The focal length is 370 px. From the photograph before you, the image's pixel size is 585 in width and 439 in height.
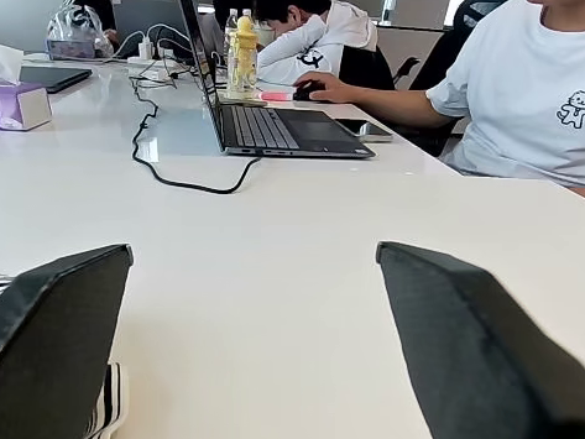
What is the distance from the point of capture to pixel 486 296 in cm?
6.7

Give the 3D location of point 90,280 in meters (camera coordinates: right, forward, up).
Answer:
(-0.043, 0.076, -0.013)

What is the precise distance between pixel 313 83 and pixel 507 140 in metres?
0.531

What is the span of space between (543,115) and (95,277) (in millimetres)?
900

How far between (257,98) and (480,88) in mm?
536

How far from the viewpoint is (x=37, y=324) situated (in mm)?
58

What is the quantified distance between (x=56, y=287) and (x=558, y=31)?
37.91 inches

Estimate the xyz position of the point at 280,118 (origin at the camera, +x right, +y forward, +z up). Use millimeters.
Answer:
(-29, 844, 226)

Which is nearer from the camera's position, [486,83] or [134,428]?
[134,428]

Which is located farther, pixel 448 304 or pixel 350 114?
pixel 350 114

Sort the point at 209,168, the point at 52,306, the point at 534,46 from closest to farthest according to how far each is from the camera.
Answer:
the point at 52,306, the point at 209,168, the point at 534,46

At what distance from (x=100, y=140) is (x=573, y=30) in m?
0.873

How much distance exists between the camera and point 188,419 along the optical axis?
19.7cm

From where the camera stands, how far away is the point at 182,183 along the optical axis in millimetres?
462

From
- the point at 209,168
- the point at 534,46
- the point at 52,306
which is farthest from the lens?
the point at 534,46

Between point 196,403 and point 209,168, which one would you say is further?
point 209,168

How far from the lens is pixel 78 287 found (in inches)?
2.78

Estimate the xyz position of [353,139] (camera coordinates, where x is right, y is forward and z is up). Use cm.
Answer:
(12.0, 77.1, 16.1)

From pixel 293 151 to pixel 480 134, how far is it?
1.728ft

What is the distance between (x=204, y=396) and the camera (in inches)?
8.31

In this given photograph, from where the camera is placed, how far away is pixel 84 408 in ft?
0.241

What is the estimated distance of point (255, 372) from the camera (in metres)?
0.233

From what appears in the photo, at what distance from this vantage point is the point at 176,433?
7.40 inches
